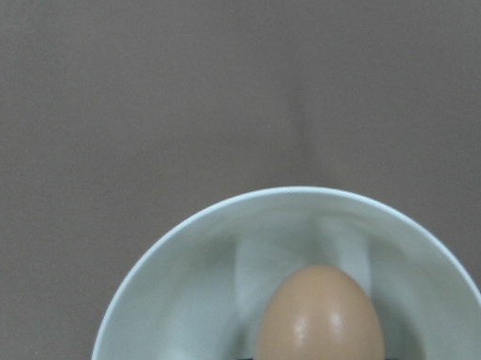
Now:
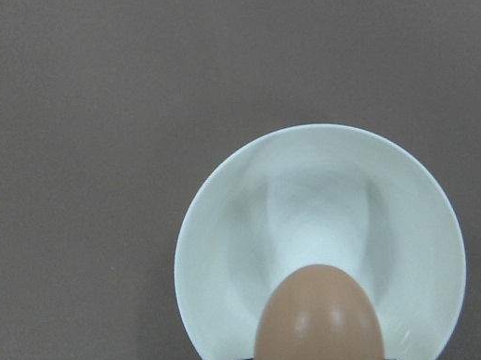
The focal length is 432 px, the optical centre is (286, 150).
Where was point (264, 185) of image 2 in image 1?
[231, 246]
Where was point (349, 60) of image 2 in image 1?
[345, 79]
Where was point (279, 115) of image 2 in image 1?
[252, 152]
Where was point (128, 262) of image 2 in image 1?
[60, 341]
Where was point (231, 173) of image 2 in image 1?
[176, 248]
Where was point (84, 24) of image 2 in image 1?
[1, 34]
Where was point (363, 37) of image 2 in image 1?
[364, 48]
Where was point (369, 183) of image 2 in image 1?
[369, 245]
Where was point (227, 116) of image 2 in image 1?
[185, 153]
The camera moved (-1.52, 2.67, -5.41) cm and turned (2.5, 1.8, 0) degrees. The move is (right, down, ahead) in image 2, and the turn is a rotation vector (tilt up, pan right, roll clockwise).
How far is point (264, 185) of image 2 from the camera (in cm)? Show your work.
Match in image 1: (231, 246)
Lens distortion: small
Without the rotation = (231, 246) rotated by (-2.5, -1.8, 0) degrees = (216, 266)
Shift in y = 266 - 185 = 81 px
Pixels from centre = 266 - 150 = 116 px
Depth = (focal length * move down - pixels from centre * move ahead) / shift = (432 * 2.67 - 116 * (-5.41)) / 81 = (1153.44 - (-627.56)) / 81 = 1781 / 81 = 22.0 cm
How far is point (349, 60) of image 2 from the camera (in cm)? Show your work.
Match in image 1: (345, 79)
Lens distortion: small
Without the rotation = (345, 79) rotated by (-2.5, -1.8, 0) degrees = (331, 98)
Shift in y = 98 - 60 = 38 px
Pixels from centre = 98 - 150 = -52 px
Depth = (focal length * move down - pixels from centre * move ahead) / shift = (432 * 2.67 - (-52) * (-5.41)) / 38 = (1153.44 - 281.32) / 38 = 872.12 / 38 = 23.0 cm
